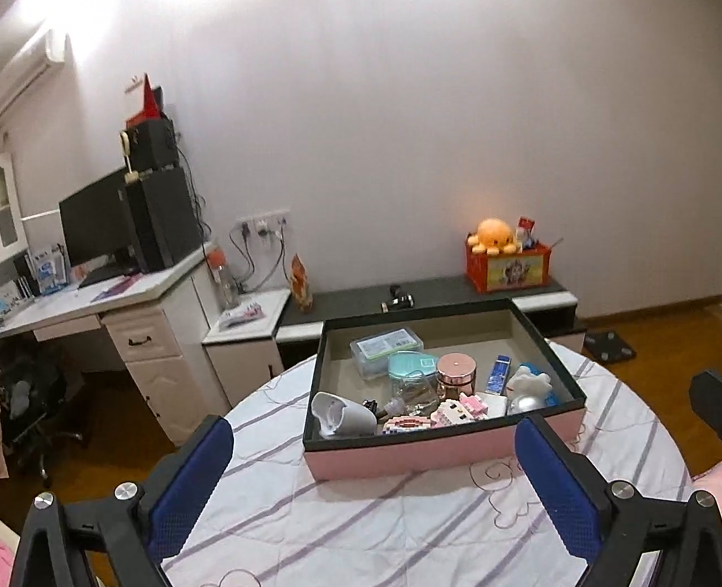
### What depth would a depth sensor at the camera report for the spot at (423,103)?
1.221 m.

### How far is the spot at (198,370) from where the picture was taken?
1.144 m.

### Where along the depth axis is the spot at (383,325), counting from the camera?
0.493 m.

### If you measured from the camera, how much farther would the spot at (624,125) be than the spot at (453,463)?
0.881 m.

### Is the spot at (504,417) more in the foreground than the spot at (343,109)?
Yep.

